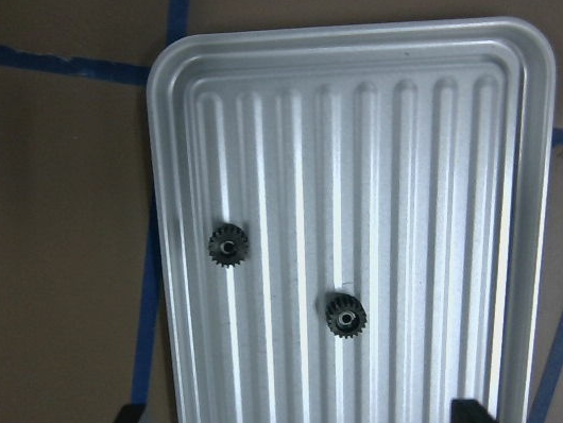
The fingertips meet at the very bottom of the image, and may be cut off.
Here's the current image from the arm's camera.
**Question:** Depth to the tray near <171, 107>, please. Give it in cm.
**Answer:** 25.3 centimetres.

**Question:** whats the distance gripper tips -> the bearing gear near <343, 316>
Give it in cm.
**Answer:** 11.9 centimetres.

**Question:** Side offset from my fingertips to the tray near <171, 107>? Give it in cm.
**Answer:** 5.8 centimetres to the left.

